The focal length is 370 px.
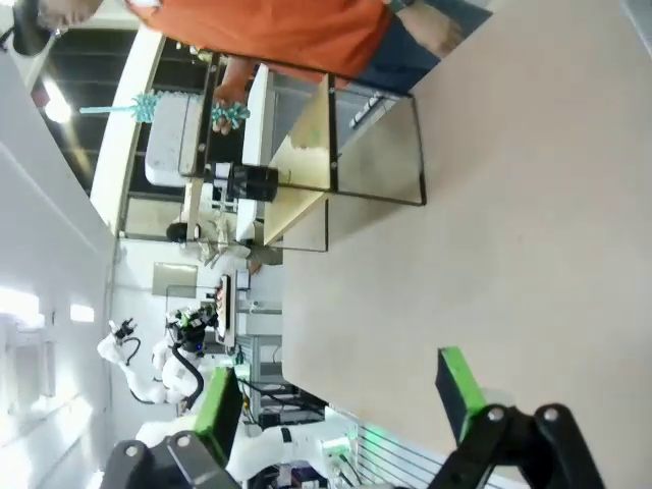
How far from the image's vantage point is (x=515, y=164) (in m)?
0.381

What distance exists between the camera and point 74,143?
468.2 cm

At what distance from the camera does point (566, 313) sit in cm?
30.6

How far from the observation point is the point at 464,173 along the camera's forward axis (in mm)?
465

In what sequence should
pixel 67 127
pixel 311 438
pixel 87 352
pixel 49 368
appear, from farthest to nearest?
1. pixel 67 127
2. pixel 87 352
3. pixel 49 368
4. pixel 311 438

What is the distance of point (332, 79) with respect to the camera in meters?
0.523

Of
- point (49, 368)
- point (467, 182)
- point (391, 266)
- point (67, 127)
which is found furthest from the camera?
point (67, 127)

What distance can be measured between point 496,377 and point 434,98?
0.419 metres

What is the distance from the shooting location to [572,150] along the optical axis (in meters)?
0.305

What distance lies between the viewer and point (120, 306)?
542.6cm

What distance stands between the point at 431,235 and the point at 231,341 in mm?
2075

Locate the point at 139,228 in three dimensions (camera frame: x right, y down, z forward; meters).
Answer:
(-3.191, -0.391, 5.648)

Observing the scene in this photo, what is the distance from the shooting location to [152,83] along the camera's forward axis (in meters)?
5.249

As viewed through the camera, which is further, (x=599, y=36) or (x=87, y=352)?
(x=87, y=352)

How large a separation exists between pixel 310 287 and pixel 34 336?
9.998 feet

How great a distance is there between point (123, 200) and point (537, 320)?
6095mm

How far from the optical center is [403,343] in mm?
571

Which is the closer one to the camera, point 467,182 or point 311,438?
point 467,182

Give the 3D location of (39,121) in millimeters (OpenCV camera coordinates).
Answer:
(-2393, -1081, 2224)

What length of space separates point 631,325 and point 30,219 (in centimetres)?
352.3

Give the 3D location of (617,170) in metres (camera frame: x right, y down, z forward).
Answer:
(0.269, -0.075, 0.256)

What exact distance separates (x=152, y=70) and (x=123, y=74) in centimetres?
50.8

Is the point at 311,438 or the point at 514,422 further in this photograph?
the point at 311,438
